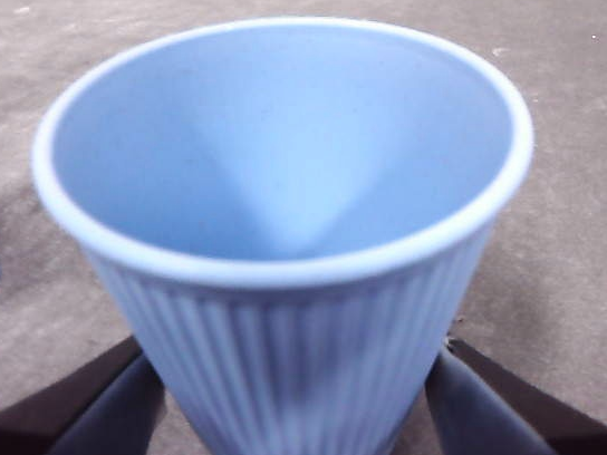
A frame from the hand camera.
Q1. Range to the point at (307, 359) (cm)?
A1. 7.2 centimeters

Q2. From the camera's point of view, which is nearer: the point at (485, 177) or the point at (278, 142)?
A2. the point at (485, 177)

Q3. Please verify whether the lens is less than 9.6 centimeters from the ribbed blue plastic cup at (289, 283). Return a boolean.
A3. true

